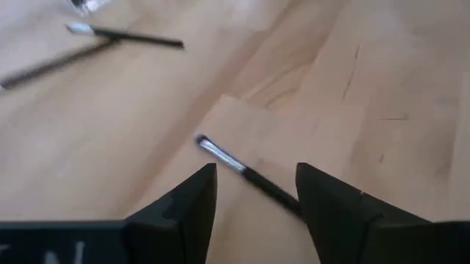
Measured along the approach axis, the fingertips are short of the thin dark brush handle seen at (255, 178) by 0.021 m.
